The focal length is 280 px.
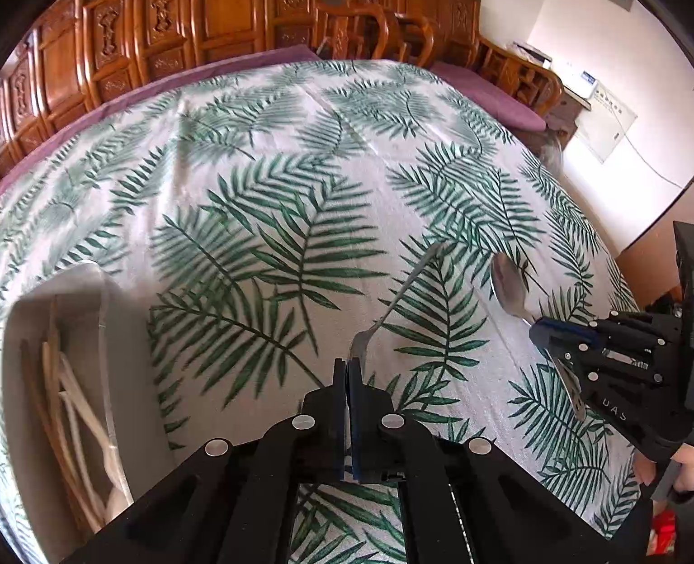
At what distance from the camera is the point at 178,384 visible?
0.441 feet

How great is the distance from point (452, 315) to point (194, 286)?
0.176 metres

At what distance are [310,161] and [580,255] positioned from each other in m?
0.321

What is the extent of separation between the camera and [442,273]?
0.196 metres

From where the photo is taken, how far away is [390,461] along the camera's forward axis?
2.61 inches

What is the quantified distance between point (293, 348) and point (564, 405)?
0.695ft

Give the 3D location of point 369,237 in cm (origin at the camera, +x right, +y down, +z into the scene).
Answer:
(1.7, -3.3, 20.3)

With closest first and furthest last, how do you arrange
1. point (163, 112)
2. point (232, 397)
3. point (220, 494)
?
point (220, 494) < point (232, 397) < point (163, 112)

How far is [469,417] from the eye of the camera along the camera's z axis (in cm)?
14.7

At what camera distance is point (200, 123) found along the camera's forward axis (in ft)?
0.872

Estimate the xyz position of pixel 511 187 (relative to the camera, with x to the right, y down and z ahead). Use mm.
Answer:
(194, -114, 274)

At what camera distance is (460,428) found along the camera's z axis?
14.3cm

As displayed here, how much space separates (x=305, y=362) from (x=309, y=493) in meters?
0.076

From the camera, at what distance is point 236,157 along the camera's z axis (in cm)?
23.4

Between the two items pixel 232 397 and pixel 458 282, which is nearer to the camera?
pixel 232 397

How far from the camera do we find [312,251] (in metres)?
0.191

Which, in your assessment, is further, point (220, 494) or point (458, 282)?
point (458, 282)

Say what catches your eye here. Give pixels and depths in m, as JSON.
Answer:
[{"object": "white box", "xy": [125, 351], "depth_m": 0.107}, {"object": "metal spoon", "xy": [405, 284], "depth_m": 0.187}]
